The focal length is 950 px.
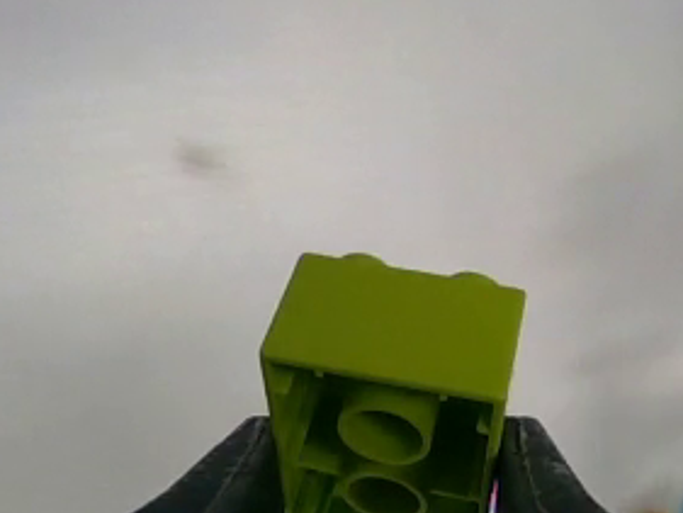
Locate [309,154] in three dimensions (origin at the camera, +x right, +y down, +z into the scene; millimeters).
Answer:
(-11, -37, 358)

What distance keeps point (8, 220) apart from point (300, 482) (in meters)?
0.189

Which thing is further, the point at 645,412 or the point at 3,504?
the point at 645,412

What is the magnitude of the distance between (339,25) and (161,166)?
0.293 ft

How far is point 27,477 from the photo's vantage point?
0.998 ft

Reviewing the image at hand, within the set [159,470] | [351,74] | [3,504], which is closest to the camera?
[3,504]

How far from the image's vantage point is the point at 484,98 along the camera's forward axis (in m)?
0.405

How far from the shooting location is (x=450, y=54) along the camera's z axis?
1.291ft

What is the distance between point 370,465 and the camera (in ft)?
0.450

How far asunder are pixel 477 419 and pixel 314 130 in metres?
0.243

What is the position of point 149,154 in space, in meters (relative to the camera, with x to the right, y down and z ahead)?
(-0.063, -0.033, 0.323)

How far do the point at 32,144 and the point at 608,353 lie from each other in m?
0.287

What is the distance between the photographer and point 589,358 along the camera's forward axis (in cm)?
45.1

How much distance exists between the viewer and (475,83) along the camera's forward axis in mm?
402

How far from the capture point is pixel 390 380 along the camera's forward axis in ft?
0.395

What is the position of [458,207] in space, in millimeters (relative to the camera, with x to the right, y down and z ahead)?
(49, -20, 400)

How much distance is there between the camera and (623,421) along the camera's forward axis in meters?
0.468

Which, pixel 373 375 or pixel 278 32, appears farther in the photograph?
pixel 278 32

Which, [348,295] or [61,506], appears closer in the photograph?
[348,295]

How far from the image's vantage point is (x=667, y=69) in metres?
0.473

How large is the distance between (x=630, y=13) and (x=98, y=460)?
0.318m

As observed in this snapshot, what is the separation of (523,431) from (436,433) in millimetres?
12

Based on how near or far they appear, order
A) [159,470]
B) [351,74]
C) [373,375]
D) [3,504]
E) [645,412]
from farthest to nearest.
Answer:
[645,412] → [351,74] → [159,470] → [3,504] → [373,375]
